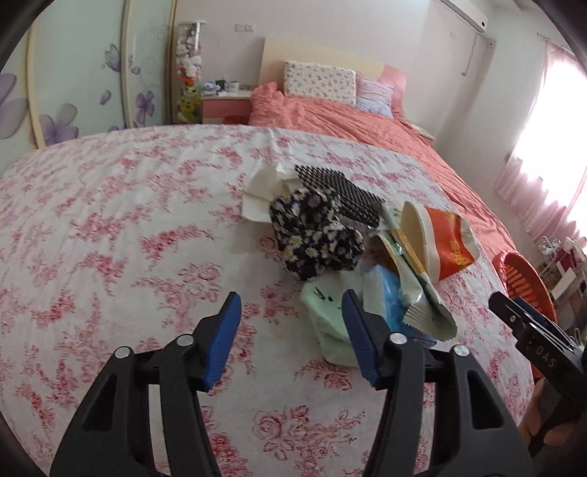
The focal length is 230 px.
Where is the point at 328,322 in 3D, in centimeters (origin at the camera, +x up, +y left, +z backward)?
(-5.2, -2.3, -13.3)

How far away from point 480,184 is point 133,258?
10.369 ft

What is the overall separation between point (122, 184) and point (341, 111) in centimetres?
175.0

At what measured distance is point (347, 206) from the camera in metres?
0.221

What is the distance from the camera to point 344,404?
0.390 ft

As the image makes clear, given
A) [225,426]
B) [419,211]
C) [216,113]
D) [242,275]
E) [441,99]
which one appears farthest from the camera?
[441,99]

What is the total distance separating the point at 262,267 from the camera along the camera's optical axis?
184mm

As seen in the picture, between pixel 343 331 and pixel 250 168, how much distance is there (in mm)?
230

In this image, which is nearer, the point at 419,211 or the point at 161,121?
the point at 419,211

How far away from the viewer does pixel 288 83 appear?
5.152ft

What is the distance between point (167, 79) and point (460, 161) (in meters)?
3.547

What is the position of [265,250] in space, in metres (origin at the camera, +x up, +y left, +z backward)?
(-0.009, 0.023, -0.197)

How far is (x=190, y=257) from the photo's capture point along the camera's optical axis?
176 millimetres

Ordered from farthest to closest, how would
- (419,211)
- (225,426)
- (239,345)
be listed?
(419,211), (239,345), (225,426)

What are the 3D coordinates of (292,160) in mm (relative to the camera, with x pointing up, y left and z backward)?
(113, -1, -312)

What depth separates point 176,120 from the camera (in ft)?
5.958

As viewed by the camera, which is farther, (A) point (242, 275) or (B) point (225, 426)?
(A) point (242, 275)

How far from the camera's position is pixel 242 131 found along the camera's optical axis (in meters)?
0.367

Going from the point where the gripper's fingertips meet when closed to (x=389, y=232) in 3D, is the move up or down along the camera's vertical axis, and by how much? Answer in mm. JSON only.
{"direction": "up", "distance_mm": 42}

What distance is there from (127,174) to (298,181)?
0.233 m

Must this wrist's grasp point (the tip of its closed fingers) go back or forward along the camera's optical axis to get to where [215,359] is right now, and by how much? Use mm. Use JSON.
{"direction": "back", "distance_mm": 58}

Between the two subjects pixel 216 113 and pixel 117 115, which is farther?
pixel 216 113

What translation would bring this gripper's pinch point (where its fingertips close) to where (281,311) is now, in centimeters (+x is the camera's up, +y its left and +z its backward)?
(-1.8, 0.8, -3.0)

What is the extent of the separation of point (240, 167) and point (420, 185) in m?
0.310

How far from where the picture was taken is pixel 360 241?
156 mm

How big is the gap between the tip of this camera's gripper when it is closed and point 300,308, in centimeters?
3.9

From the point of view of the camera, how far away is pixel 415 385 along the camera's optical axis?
5.0cm
